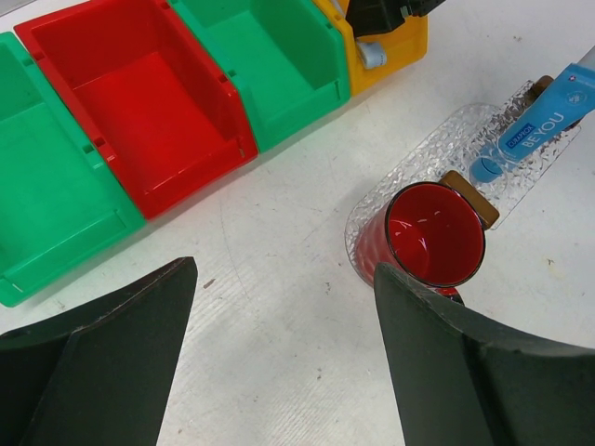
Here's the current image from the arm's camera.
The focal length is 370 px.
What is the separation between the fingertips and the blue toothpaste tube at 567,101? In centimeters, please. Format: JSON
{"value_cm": 28.6}

